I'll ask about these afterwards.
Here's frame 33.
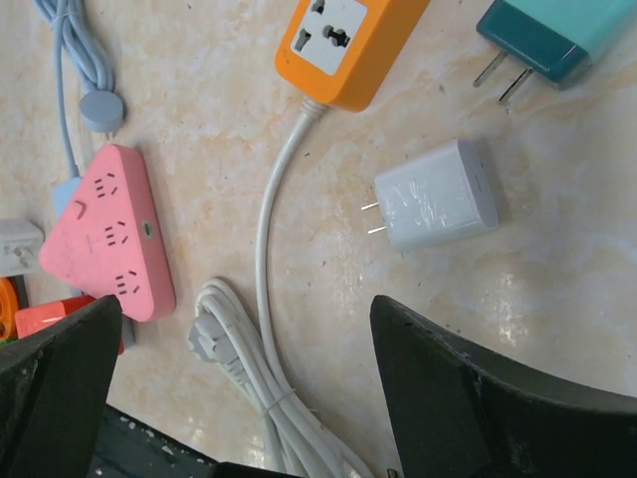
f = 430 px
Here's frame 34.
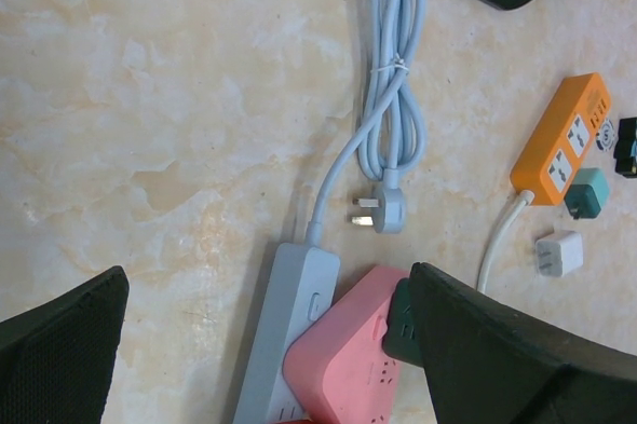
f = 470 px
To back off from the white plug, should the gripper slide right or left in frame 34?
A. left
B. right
A
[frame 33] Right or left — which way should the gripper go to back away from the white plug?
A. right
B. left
B
